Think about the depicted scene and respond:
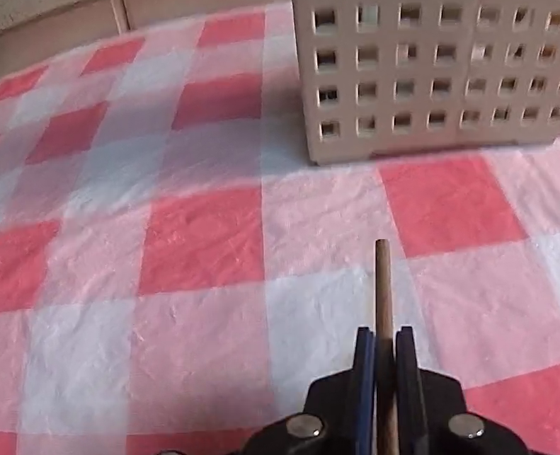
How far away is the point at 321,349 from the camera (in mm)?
149

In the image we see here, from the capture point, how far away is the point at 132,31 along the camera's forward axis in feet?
1.27

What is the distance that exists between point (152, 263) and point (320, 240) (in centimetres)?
7.4

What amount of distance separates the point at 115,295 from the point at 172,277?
28 millimetres

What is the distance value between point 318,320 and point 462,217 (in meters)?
0.08

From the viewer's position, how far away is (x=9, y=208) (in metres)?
0.23

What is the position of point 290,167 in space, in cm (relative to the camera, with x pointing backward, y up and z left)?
(-21.5, 3.0, -0.5)

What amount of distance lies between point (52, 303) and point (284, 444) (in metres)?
0.15

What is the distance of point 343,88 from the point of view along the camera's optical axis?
0.18 metres

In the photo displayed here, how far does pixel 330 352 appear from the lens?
14.7 cm

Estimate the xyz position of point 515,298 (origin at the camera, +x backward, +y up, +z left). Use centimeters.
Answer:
(-14.7, -2.7, -8.8)

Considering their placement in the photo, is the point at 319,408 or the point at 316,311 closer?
the point at 319,408

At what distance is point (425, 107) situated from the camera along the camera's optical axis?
0.18 meters

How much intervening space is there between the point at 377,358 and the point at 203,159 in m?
0.15

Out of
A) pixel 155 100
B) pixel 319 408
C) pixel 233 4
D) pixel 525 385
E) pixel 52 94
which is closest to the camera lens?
pixel 319 408

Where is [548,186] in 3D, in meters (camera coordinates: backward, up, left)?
(-0.183, 0.021, -0.129)

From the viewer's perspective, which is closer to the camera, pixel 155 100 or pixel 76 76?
pixel 155 100

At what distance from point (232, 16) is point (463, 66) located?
0.876ft

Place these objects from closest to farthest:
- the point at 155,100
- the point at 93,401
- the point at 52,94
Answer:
the point at 93,401, the point at 155,100, the point at 52,94

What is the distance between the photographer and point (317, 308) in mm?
160

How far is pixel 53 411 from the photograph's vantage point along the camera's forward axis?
0.479ft

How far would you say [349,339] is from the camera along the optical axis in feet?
0.49

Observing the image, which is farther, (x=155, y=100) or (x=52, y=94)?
(x=52, y=94)
